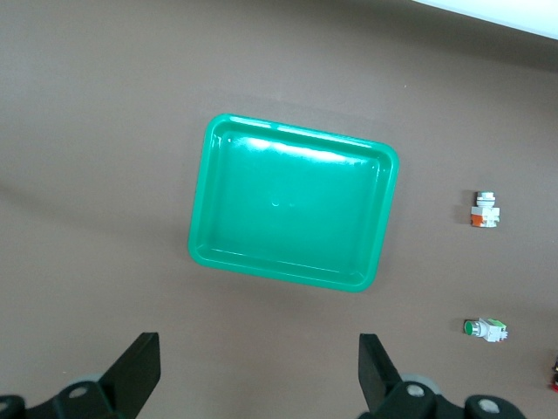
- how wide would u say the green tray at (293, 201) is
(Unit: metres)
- The green tray at (293, 201): about 0.330m.
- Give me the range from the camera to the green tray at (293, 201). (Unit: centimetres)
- 60.6cm, roughly.
